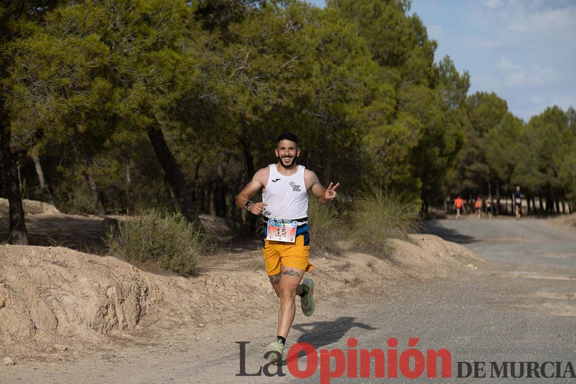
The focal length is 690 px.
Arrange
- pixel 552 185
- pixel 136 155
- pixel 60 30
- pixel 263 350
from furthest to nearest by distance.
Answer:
pixel 552 185, pixel 136 155, pixel 60 30, pixel 263 350

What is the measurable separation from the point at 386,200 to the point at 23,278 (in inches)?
410

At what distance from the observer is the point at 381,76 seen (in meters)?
28.2

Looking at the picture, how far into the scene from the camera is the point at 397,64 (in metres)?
30.2

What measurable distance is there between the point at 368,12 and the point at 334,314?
20.9 metres

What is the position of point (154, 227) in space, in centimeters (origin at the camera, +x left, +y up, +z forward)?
(197, -52, 1020)

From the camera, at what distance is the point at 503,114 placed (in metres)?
61.4

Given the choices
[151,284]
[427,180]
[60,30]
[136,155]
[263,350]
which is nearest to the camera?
[263,350]

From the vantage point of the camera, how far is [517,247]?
79.0ft

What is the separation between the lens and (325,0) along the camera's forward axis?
28610mm

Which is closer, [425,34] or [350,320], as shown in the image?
[350,320]

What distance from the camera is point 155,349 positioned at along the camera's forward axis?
22.3ft

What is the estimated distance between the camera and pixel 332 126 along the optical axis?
64.2ft

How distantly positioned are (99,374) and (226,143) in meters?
10.4

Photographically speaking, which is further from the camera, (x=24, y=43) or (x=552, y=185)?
(x=552, y=185)

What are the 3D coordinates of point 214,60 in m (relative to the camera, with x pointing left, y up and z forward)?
(1.55, 2.79, 14.56)

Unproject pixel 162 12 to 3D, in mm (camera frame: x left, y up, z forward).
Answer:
(2126, 3058, 11717)

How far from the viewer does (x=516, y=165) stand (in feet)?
178

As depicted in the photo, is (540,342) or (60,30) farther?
(60,30)

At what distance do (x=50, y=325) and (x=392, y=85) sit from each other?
2226 centimetres

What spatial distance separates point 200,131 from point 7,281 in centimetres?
801

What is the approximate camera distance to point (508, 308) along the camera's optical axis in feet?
31.9

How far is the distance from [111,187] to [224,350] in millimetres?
32377
